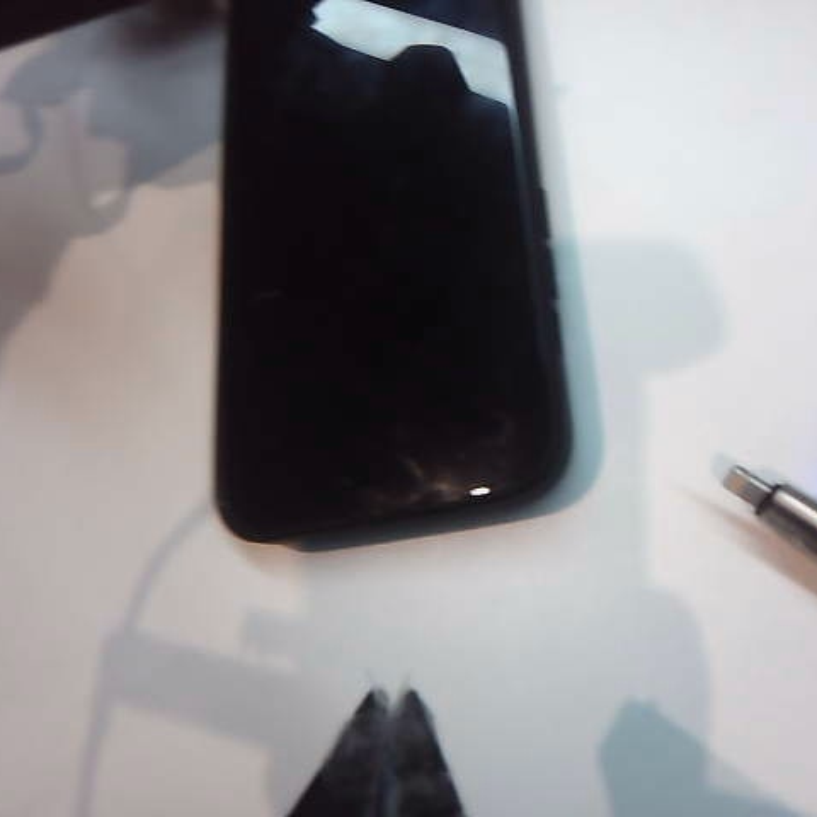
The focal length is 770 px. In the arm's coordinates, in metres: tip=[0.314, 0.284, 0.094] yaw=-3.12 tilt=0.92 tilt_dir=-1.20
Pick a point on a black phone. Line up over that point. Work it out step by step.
Black phone: at (392, 387)
Going straight down, the gripper lands at: (541, 687)
Offset right in the picture ≈ -0.028 m
Offset up in the picture ≈ 0.059 m
Picture right, in the arm's axes = (cos(yaw), sin(yaw)) = (cos(-3.12), sin(-3.12)) = (-1.000, -0.022)
Picture up, in the arm's axes = (-sin(yaw), cos(yaw)) = (0.022, -1.000)
Move = offset right × picture right + offset up × picture up = -0.028 × (-1.000, -0.022) + 0.059 × (0.022, -1.000) = (0.029, -0.058) m
New position = tip + move = (0.314, 0.284) + (0.029, -0.058) = (0.343, 0.226) m
Distance to move = √(0.029² + (-0.058)²) = 0.065 m
Already lined up (within 0.02 m)? 0.065 ≥ 0.02, so no
